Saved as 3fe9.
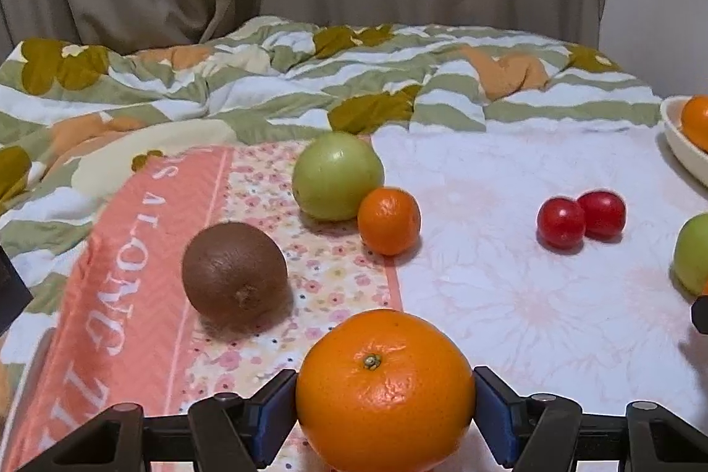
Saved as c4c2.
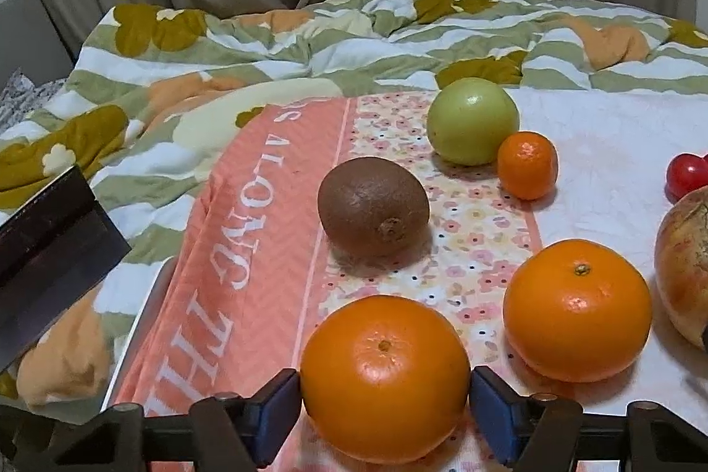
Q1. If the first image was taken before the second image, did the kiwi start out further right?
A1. no

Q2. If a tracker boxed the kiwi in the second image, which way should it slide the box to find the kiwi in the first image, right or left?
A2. left

